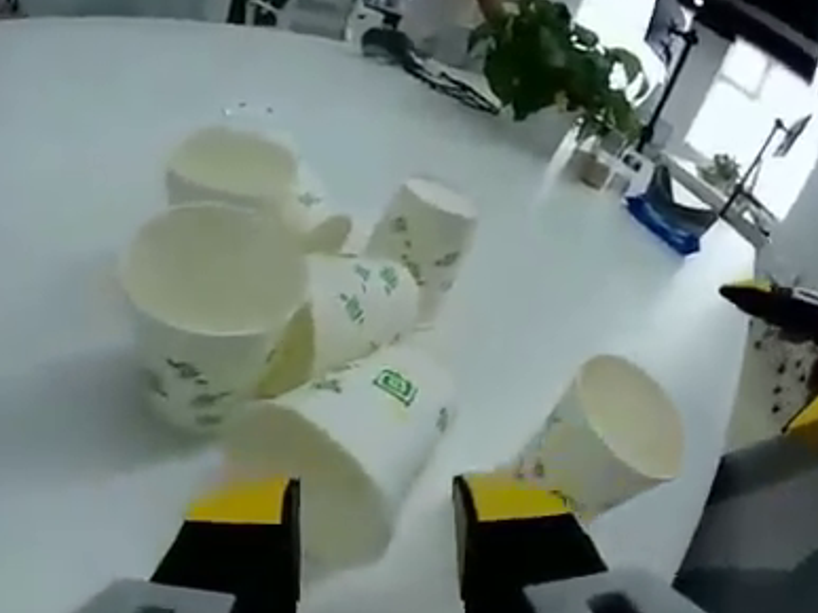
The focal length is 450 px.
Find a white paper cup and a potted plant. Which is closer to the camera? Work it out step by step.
White paper cup: at (428, 227), depth ≈ 26.0 cm
Potted plant: at (548, 64), depth ≈ 70.6 cm
Compare the depths: 26.0 < 70.6
Closer to the camera: white paper cup
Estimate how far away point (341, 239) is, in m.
0.299
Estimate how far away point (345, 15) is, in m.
2.285
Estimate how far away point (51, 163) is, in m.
0.302
